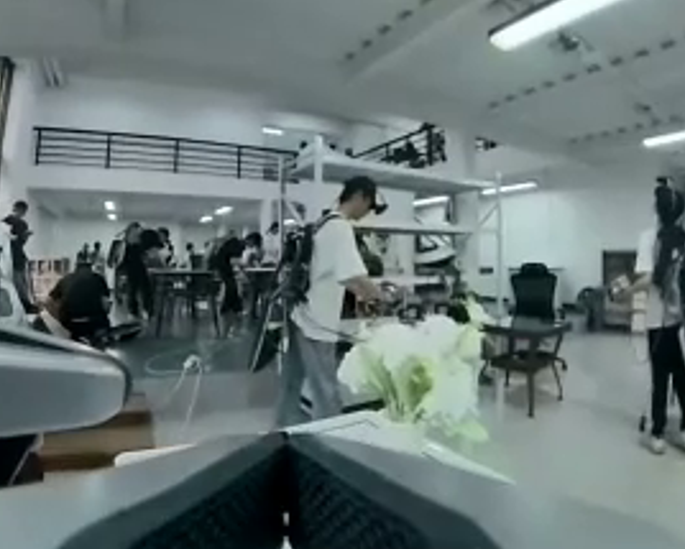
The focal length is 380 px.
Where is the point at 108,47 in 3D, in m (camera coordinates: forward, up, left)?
(2.048, 1.544, 1.568)

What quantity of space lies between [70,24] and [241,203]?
296.3cm

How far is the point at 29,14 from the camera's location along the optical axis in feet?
5.52

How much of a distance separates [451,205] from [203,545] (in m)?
4.01

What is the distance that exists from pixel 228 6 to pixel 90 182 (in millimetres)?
3110

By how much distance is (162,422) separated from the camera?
237.9 cm

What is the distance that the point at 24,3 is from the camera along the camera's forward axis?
1.64 metres

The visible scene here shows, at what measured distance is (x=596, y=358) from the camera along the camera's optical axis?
404.1 centimetres

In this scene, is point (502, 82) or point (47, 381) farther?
point (502, 82)

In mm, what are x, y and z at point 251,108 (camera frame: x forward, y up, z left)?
(4691, 2206, 1178)

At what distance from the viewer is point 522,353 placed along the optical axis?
3.24 metres

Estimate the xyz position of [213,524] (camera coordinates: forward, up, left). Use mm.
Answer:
(71, -54, 26)

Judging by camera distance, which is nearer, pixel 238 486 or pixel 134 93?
pixel 238 486

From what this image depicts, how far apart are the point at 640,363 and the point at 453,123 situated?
10.824 ft

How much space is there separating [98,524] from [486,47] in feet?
11.58

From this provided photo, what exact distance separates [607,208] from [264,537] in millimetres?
6055

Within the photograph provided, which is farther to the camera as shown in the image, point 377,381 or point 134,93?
point 134,93

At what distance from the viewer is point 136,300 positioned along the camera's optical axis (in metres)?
3.85

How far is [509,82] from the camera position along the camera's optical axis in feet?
11.16

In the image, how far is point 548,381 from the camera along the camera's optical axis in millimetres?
3458

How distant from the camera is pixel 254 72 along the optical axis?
8.669ft

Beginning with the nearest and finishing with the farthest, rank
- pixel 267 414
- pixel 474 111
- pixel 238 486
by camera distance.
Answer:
pixel 238 486
pixel 267 414
pixel 474 111

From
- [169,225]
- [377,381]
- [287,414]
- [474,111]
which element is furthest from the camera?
[169,225]
